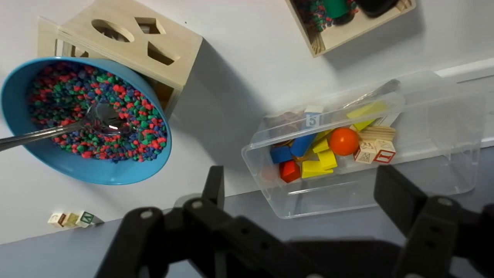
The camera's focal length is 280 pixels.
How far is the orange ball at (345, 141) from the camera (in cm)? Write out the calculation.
True span ~ 5.3 cm
Opposite edges: (328, 141), (359, 141)
Apparent span = 359 - 328 = 31 px
Depth = focal length * true span / apparent span = 280 * 5.3 / 31 = 47.9 cm
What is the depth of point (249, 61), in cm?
46.2
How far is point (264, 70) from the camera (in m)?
0.471
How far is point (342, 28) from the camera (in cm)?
38.2
